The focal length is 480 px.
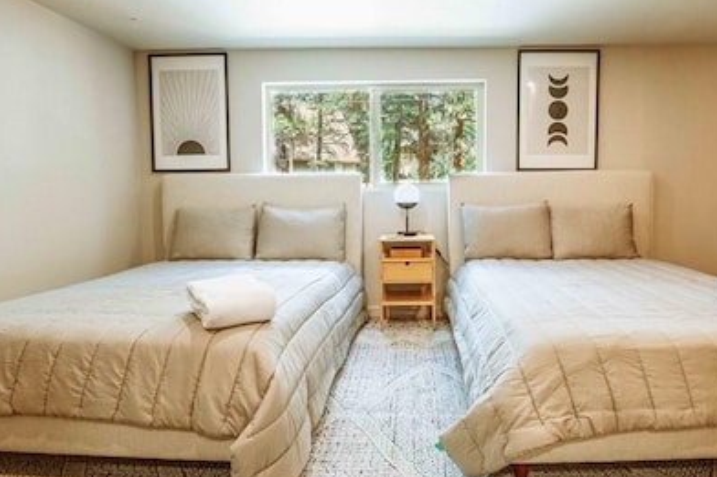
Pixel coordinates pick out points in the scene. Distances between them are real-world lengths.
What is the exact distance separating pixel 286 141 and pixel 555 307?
9.12ft

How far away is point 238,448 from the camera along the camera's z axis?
5.22 ft

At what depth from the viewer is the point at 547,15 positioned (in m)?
2.96

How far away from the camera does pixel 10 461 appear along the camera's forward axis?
6.78ft

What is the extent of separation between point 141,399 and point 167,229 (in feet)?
7.75

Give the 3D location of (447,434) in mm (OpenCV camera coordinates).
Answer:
(330, 701, 1720)

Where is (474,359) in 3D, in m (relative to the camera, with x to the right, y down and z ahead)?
(0.53, 0.54, 2.12)

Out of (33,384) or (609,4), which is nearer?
(33,384)

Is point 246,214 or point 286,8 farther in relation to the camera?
point 246,214

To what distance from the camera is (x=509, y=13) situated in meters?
2.94

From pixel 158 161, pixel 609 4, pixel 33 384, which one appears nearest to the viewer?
pixel 33 384

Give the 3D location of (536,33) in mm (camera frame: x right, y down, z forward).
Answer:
(1323, -1510, 3338)

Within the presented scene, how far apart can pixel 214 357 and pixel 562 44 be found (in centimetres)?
343

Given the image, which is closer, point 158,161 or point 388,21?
point 388,21

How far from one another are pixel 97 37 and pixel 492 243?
3.23 m

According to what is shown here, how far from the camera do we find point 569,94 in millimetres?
3671

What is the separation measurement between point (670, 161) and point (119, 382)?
4.04 m

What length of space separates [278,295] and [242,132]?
2084 millimetres

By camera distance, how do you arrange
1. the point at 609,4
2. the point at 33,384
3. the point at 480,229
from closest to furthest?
the point at 33,384, the point at 609,4, the point at 480,229

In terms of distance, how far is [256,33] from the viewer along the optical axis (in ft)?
11.4

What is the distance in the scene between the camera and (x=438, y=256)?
3.84 metres

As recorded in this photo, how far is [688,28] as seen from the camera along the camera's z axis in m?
3.11

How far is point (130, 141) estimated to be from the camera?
402cm
